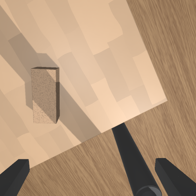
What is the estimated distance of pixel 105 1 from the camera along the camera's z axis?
41.4cm

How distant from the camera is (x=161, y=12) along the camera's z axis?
1.047 metres

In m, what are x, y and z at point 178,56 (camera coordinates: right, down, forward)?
(0.529, -0.275, 1.123)

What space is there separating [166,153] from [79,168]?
2.215 feet

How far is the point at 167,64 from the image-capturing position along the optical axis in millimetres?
1133

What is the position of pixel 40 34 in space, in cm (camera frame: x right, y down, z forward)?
(-14.5, -16.0, 42.3)

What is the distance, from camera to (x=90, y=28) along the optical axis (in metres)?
0.428

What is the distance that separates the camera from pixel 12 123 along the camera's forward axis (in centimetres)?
47.8

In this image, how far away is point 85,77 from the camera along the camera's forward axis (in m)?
0.458

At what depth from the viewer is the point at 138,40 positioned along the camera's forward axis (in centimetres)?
44.2

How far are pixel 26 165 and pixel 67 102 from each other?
35.7 cm

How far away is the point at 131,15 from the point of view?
0.426 metres

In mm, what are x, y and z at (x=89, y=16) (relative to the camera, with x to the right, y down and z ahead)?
(-21, -203, 420)

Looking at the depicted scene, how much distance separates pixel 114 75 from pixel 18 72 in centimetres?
25.6

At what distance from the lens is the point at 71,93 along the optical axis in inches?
18.39

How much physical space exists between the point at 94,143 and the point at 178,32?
3.095 feet
